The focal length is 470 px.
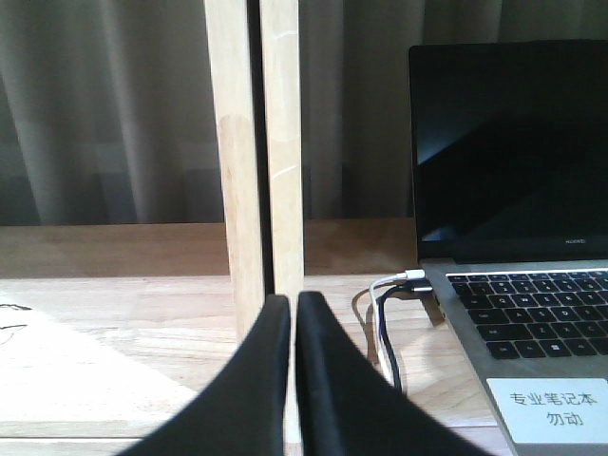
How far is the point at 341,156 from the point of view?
2.056 ft

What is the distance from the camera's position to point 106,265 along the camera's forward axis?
0.510 m

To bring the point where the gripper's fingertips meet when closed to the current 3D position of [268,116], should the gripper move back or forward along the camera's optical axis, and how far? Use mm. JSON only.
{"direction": "forward", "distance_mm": 113}

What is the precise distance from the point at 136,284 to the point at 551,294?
382mm

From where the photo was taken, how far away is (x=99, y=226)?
610mm

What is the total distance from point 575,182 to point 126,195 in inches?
21.66

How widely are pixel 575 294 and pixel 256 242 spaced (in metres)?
0.303

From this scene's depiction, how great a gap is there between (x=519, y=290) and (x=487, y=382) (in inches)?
4.86

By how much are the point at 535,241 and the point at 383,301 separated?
0.585 feet

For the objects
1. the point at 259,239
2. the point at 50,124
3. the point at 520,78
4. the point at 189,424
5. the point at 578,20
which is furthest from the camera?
the point at 50,124

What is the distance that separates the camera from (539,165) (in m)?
0.468

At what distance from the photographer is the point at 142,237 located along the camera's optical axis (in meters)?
0.574

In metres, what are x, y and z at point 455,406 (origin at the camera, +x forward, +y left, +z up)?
(0.320, -0.110, -0.132)

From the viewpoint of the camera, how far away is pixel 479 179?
46.7cm

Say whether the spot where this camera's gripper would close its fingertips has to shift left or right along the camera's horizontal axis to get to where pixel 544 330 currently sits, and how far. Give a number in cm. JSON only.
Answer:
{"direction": "right", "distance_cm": 19.3}

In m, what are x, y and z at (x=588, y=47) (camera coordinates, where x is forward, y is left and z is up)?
(0.471, -0.294, 0.161)

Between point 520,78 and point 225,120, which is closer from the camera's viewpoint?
point 225,120

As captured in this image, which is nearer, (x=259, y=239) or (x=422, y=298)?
(x=259, y=239)

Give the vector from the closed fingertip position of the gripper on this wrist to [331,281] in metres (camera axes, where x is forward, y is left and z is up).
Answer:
(0.340, -0.038, -0.040)

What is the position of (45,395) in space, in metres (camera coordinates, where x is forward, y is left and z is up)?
(0.341, 0.176, -0.133)

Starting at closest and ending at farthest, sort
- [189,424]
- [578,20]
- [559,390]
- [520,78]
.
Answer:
1. [189,424]
2. [559,390]
3. [520,78]
4. [578,20]

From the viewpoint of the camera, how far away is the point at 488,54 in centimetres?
47.0

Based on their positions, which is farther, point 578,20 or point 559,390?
point 578,20

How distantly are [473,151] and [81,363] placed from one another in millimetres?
397

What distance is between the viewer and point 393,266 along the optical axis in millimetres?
482

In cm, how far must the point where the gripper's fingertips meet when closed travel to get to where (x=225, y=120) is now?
13.7

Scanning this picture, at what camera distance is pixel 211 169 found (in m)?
0.662
